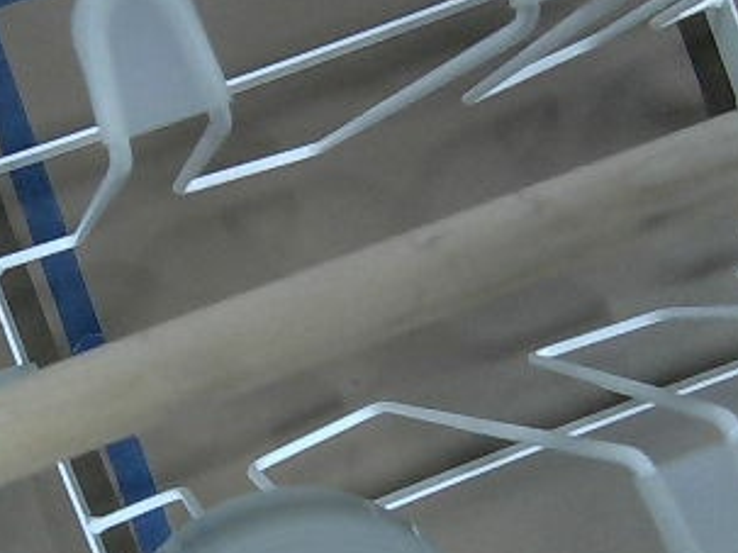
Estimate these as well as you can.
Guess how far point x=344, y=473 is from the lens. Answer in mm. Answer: 331 millimeters.
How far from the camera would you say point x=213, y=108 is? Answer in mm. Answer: 175 millimeters.
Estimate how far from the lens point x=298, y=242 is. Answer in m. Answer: 0.333 meters.
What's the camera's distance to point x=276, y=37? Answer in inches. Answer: 13.2 inches.
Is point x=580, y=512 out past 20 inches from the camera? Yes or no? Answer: No.
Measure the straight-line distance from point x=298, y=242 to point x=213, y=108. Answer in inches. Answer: 6.2 inches.
